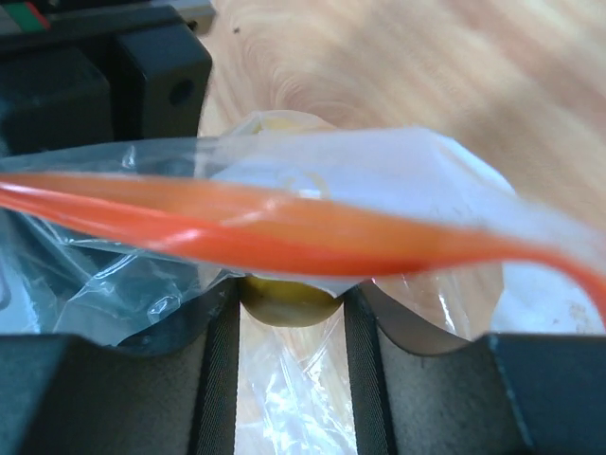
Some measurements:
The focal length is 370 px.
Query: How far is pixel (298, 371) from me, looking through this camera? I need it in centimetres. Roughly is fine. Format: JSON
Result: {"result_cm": 20}
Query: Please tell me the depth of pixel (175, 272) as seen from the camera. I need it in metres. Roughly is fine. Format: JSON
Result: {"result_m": 0.12}
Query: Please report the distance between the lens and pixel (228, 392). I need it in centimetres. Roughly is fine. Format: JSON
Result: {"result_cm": 11}
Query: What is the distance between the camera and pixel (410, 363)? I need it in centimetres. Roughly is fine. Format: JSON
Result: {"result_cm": 6}
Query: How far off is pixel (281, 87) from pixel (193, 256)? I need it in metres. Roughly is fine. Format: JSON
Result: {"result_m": 0.18}
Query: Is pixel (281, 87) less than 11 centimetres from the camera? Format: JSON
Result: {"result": false}
